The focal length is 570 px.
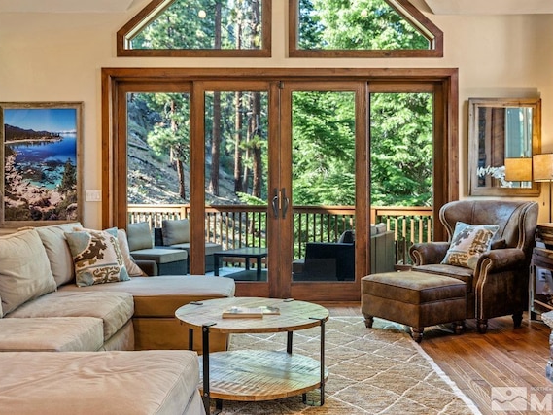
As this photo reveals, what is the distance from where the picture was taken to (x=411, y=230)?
577cm

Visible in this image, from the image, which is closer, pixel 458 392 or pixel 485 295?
pixel 458 392

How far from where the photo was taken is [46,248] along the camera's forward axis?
12.6 feet

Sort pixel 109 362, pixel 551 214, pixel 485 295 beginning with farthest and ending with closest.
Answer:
pixel 551 214 > pixel 485 295 > pixel 109 362

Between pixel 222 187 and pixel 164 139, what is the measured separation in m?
0.75

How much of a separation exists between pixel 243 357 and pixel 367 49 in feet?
11.7

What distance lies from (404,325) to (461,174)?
1939mm

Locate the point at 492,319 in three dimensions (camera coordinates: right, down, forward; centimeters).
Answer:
(187, 97, 495)

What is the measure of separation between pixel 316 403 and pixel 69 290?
1.94 metres

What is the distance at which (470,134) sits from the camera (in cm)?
555

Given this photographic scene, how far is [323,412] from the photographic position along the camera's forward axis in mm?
2762

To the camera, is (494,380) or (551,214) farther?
(551,214)

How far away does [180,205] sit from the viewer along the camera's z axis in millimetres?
5734

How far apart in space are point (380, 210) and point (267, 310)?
2.95 m

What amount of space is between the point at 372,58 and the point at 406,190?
1351mm

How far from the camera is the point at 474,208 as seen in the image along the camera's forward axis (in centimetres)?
513

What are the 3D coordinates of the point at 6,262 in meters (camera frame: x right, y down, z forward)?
(-1.49, 0.31, 3.18)

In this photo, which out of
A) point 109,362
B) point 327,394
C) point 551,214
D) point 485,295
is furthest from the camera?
point 551,214

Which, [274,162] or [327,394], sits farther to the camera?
[274,162]

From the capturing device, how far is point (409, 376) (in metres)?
3.32

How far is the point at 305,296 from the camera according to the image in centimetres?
569

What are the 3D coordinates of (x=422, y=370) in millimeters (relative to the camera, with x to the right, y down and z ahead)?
(875, 980, 3435)

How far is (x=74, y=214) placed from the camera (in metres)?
5.60
